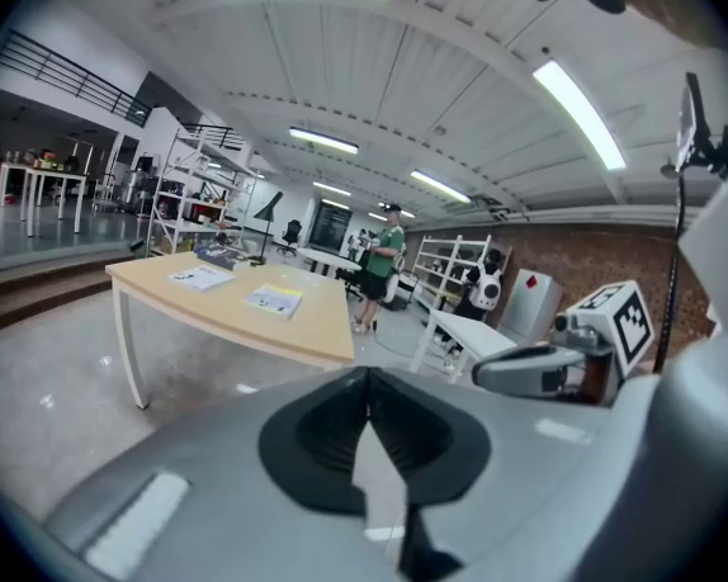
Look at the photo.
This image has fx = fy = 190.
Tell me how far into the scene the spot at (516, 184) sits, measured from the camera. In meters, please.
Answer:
approximately 2.353 m
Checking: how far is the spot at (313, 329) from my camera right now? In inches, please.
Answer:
approximately 25.7 in
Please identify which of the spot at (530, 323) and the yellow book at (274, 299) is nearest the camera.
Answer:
the yellow book at (274, 299)
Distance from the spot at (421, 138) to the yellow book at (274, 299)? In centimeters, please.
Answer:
approximately 301.8 cm
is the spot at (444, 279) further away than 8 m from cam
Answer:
no
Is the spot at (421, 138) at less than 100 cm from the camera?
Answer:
no
